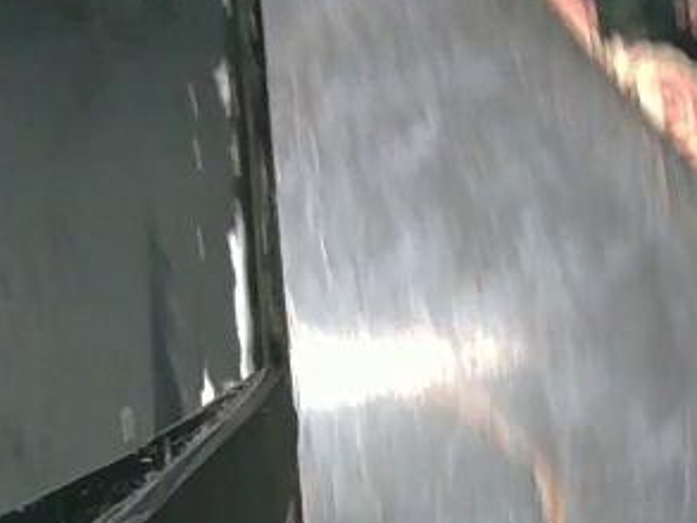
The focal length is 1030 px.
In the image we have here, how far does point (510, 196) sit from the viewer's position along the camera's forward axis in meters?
0.220

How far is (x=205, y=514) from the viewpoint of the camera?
0.110 m

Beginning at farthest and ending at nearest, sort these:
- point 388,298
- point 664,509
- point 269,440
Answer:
1. point 388,298
2. point 664,509
3. point 269,440

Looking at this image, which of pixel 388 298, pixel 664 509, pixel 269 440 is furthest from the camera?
pixel 388 298

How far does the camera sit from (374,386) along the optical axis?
0.209 metres

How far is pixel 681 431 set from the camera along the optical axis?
0.654ft

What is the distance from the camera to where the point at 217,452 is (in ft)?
0.376

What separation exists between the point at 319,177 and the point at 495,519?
0.081 metres

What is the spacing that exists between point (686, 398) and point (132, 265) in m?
0.117

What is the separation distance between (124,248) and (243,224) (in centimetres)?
2.4

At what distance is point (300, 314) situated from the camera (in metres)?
0.215

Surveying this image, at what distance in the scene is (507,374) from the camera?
207mm

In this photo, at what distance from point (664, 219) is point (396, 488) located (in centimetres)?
8.0

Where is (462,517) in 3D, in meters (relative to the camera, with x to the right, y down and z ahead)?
(0.023, 0.050, 0.199)

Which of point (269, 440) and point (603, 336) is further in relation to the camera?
point (603, 336)

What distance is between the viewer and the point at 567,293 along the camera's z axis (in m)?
0.211

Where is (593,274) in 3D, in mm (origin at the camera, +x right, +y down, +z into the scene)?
(52, 3, 212)

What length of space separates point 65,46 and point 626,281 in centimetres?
13.3

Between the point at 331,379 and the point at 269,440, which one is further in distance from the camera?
the point at 331,379

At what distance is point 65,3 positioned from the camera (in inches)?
9.57

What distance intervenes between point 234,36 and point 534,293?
0.293 ft

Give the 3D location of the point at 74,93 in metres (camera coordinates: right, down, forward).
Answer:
(-0.057, -0.036, 0.236)
